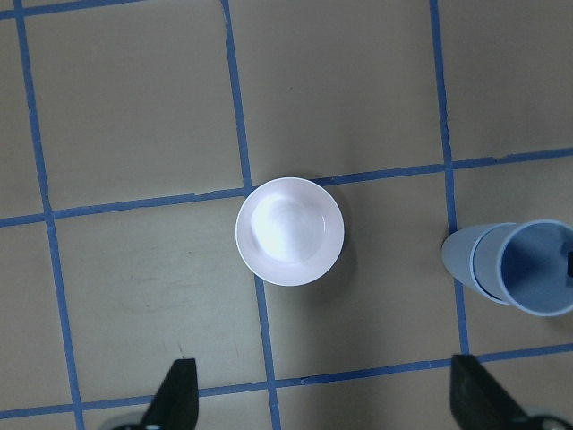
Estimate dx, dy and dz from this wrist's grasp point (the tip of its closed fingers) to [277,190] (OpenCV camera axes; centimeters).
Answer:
(-2.5, -8.8, 31.5)

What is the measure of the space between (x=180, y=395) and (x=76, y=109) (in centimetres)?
46.3

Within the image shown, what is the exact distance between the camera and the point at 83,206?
1.631ft

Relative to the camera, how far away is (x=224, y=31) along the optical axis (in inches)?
19.18

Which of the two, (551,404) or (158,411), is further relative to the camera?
(551,404)

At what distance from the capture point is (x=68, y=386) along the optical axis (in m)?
0.510

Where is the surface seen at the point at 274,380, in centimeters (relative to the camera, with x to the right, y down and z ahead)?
(-1.8, 20.1, 51.1)

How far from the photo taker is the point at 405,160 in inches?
19.55

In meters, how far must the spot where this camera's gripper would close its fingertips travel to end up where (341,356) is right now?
0.372

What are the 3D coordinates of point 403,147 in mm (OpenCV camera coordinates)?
(136, -83, 496)

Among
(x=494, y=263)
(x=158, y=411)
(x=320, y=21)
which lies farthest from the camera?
(x=320, y=21)

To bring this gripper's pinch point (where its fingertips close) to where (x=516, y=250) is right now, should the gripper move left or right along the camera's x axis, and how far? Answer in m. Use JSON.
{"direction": "right", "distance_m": 0.227}

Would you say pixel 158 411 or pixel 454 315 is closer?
pixel 158 411

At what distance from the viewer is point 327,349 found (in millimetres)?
509

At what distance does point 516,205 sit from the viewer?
500 mm

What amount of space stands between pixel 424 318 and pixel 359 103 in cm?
27.2

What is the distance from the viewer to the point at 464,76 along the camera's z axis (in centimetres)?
49.1

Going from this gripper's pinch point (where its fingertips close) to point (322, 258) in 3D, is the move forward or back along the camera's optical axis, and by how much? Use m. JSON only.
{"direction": "forward", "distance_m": 0.317}

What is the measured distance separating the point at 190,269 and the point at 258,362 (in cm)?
14.1

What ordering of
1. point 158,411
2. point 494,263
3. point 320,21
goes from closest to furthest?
point 158,411, point 494,263, point 320,21

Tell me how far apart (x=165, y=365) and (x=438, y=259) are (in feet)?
1.172

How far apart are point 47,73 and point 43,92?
2.3 cm

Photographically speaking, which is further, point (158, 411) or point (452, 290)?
point (452, 290)

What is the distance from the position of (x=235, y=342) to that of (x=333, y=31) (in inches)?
15.36

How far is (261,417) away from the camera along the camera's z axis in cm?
51.4

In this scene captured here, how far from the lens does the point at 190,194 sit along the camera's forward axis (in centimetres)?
49.7

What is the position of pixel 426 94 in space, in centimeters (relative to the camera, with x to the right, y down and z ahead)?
(16.3, -14.5, 49.2)
